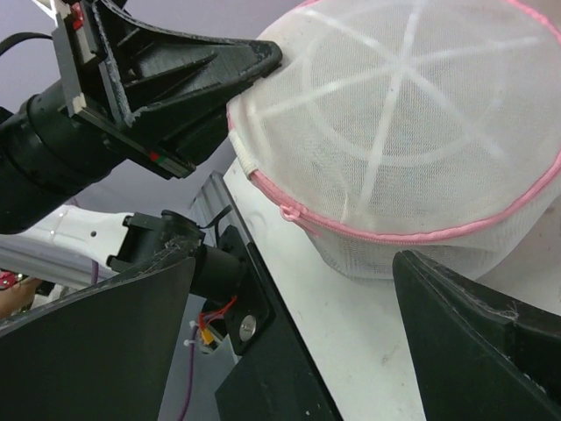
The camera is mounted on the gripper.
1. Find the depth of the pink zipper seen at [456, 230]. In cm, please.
16.0 centimeters.
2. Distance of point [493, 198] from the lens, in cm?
15.8 centimeters.
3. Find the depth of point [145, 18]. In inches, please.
22.9 inches.
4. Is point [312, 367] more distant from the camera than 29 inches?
No.
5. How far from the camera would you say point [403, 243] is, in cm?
16.7 centimeters.
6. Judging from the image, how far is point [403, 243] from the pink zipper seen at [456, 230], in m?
0.023 meters.
